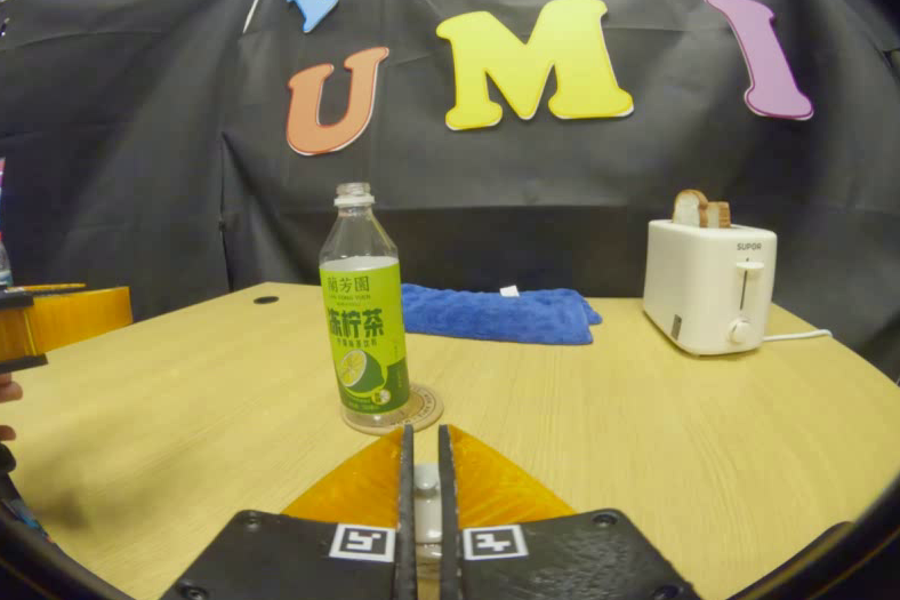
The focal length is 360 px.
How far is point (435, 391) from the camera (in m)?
0.337
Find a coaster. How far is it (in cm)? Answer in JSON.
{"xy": [428, 412], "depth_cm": 29.2}
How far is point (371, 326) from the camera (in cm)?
26.0
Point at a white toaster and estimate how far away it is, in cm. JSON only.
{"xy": [707, 263], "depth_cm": 31.2}
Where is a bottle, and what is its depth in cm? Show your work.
Location: (358, 255)
Edges: (326, 313), (401, 302)
Span in pixels = √((401 − 326)² + (313 − 302)²) = 76 px
Physical span ≈ 5.8 cm
Distance from the camera = focal length × physical span / span in pixels = 360 × 5.8 / 76 = 27.5 cm
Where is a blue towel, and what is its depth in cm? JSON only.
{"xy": [545, 318], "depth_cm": 51.3}
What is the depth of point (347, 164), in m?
0.794
